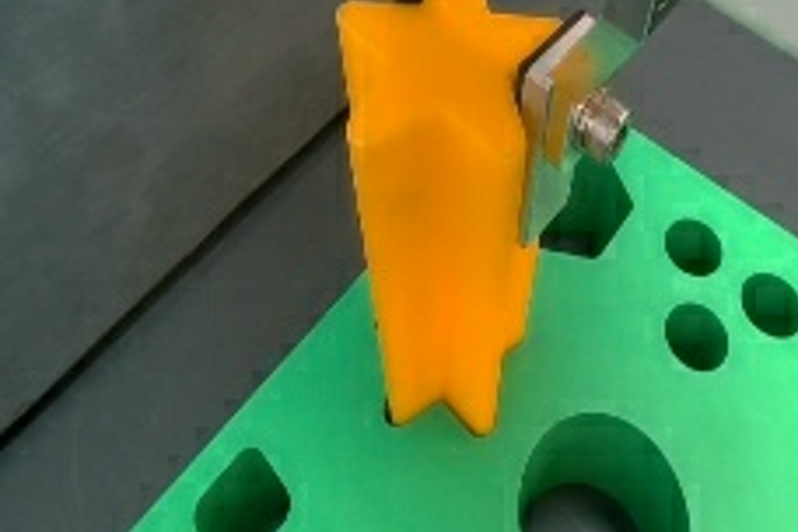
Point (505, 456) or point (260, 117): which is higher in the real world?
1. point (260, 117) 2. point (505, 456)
2. point (505, 456)
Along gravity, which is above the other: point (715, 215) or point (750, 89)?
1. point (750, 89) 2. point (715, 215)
2. point (715, 215)
